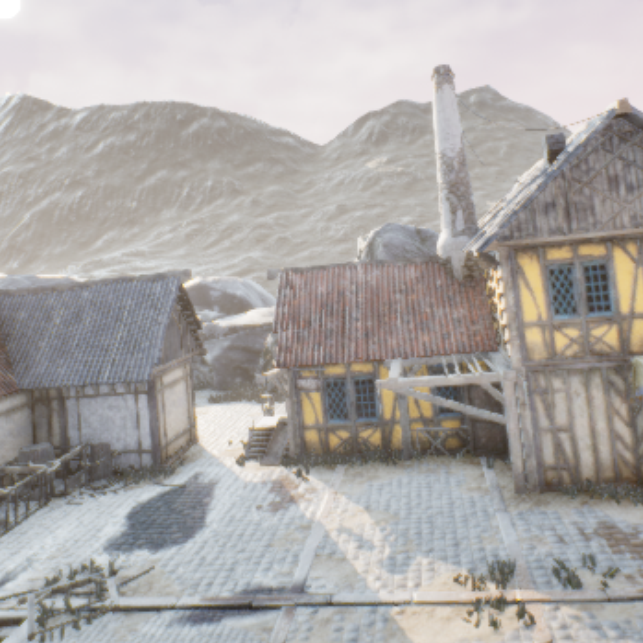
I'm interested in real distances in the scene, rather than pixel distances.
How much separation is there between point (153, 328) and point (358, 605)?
36.2ft

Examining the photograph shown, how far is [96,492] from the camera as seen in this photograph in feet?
59.4

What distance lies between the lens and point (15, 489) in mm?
16126

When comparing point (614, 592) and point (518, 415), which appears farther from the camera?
point (518, 415)

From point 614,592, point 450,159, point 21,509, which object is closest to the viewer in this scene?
point 614,592

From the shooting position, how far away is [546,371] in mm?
14502

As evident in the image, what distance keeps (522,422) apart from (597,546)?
125 inches

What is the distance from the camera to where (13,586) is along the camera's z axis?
13322mm

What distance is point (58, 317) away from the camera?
66.8ft

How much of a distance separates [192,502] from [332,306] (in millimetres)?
6885

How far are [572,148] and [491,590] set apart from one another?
9.61 m

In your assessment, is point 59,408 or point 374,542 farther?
point 59,408

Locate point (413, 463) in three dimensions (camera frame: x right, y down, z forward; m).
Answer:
(2.65, 3.87, 17.81)

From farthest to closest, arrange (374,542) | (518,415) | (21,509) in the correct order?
(21,509) → (518,415) → (374,542)

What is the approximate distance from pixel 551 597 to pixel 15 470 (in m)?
14.2

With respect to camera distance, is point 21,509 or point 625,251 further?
point 21,509

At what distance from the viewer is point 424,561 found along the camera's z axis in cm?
1246

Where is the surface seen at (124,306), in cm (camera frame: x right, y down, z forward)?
(-655, -63, 1997)

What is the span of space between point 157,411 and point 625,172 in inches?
590

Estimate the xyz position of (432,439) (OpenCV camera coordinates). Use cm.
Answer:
(324, 327, 1803)

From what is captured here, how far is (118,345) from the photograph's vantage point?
62.9 feet

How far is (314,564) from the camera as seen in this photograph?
1281 centimetres

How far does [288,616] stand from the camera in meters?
11.2
